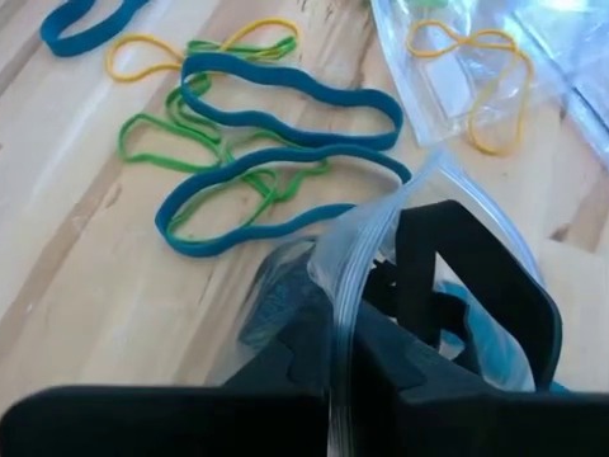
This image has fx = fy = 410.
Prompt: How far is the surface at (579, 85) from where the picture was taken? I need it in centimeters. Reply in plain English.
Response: The distance from the camera to the surface at (579, 85) is 30.4 cm.

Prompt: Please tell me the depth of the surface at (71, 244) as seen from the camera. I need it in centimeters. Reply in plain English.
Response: Seen from the camera, the surface at (71, 244) lies at a depth of 24.2 cm.

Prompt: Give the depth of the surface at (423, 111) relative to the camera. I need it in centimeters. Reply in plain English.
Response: The z-distance from the camera to the surface at (423, 111) is 29.0 cm.

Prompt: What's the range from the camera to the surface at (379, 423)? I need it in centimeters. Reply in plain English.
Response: The surface at (379, 423) lies at roughly 6.2 cm from the camera.

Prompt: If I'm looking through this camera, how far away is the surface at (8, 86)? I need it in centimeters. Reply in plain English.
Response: From the lens, the surface at (8, 86) is about 28.9 cm away.

